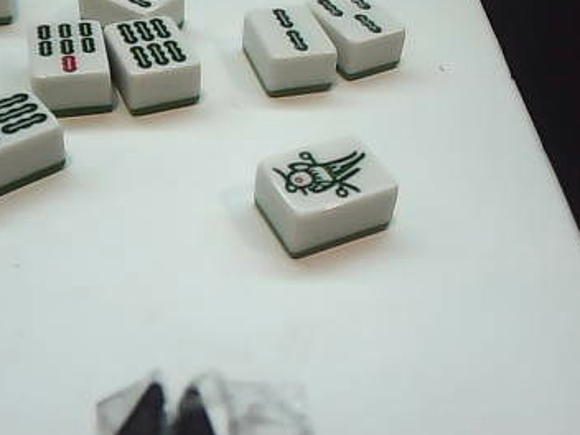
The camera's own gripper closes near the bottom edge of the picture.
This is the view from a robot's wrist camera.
In this wrist-cam shot, is the bird-marked face-up tile at (323, 193) right of the fingers? -> Yes
how far forward must the claw go to be level with the bird-marked face-up tile at (323, 193)
(Unit: millimetres) -> Approx. 153 mm
